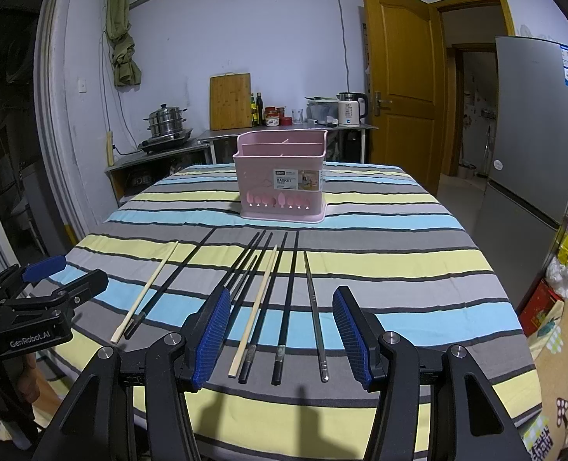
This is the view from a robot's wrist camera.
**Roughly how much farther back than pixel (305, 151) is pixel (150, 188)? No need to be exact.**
The gap is 219 mm.

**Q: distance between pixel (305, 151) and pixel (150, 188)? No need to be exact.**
I'd say 465 mm.

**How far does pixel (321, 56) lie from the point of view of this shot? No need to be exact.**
Its depth is about 1515 mm.

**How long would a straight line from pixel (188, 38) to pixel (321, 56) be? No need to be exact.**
Close to 1054 mm.

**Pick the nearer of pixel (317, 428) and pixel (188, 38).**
The nearer one is pixel (317, 428).

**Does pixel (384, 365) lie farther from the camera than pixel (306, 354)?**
Nope.

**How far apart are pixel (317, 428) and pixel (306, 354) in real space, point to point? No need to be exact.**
My estimate is 70 mm.

